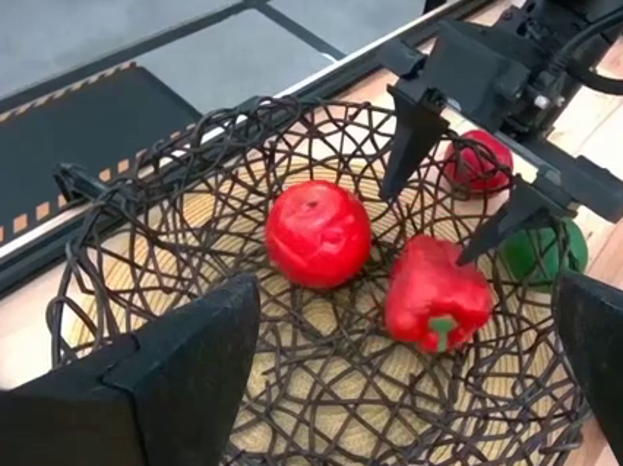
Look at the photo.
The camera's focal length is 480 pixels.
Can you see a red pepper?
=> yes
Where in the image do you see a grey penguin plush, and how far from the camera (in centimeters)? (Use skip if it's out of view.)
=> skip
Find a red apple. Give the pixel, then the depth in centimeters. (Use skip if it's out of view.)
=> (318, 234), 33.5 cm
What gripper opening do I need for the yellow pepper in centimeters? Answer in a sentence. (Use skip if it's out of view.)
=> skip
